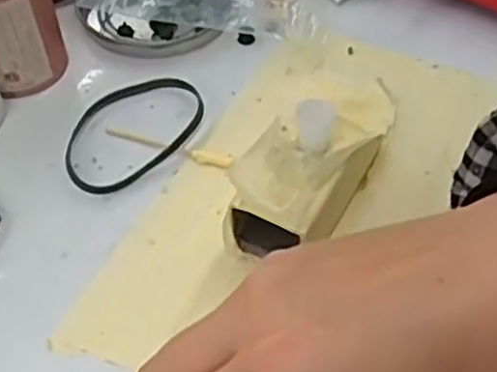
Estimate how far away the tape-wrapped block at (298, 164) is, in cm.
28.9
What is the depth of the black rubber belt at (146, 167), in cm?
32.9
